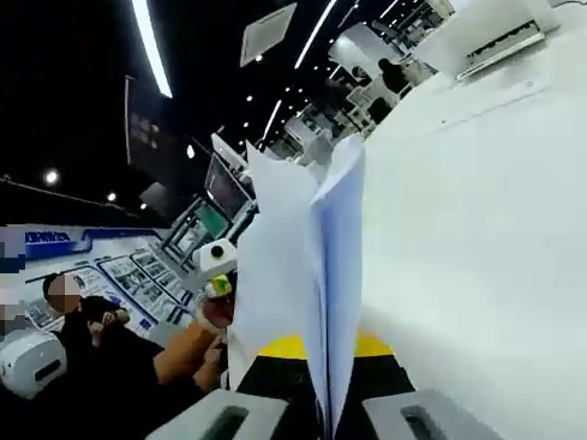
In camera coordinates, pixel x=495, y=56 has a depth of 32.4 cm.
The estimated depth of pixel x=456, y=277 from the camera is 15.7 cm.
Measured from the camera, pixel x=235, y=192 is 95.9 cm away.
